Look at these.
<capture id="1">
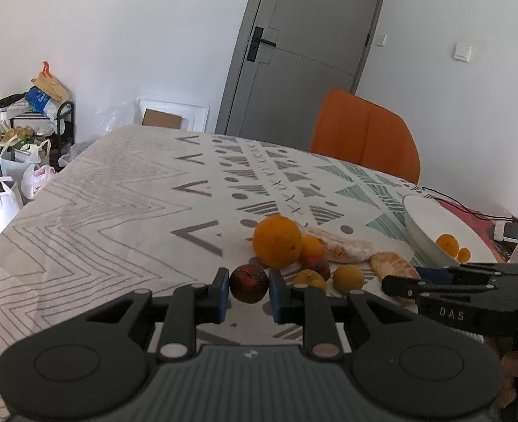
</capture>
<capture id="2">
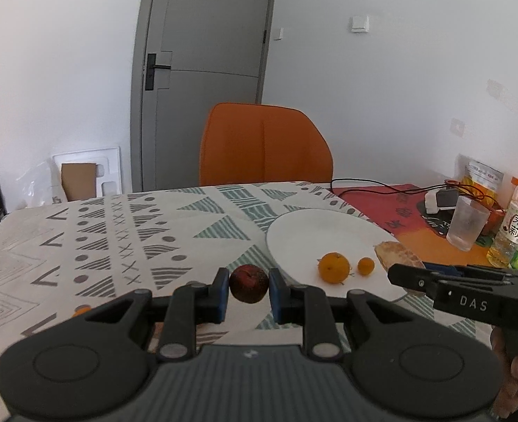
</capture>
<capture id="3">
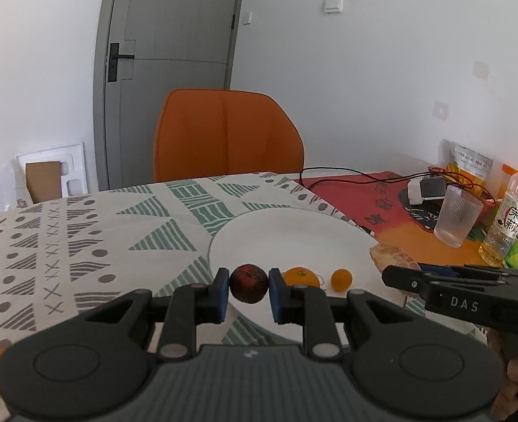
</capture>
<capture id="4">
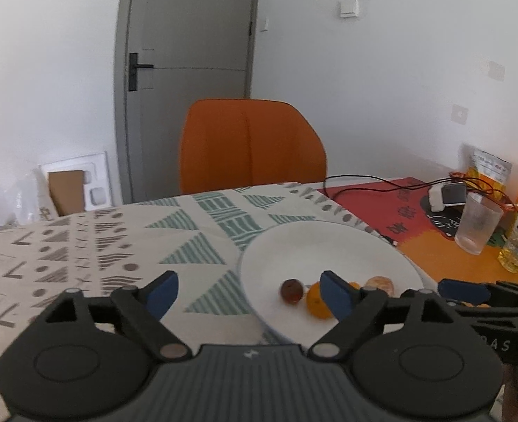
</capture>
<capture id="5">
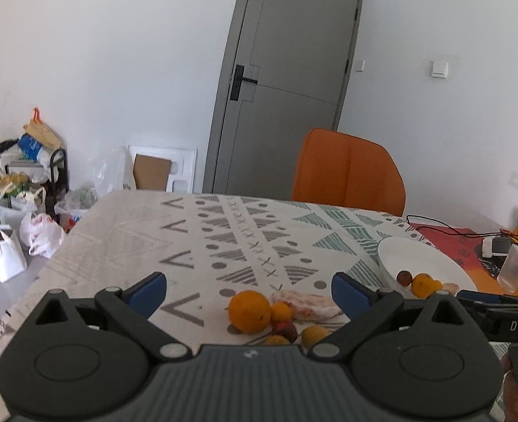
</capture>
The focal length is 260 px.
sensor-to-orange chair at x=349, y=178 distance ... 34.8 inches
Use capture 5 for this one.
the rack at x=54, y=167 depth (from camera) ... 48.4 inches
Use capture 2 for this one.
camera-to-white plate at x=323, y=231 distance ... 15.2 inches
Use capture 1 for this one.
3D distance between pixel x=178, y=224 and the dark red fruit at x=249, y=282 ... 4.5 inches
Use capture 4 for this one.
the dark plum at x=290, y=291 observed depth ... 9.7 inches
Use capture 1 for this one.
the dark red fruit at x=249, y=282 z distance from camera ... 5.2 inches
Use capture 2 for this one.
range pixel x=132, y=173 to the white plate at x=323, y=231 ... 58.3 inches
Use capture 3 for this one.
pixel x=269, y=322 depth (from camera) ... 7.7 inches
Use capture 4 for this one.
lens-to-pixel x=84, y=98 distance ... 44.6 inches
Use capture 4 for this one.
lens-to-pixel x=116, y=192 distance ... 58.0 inches
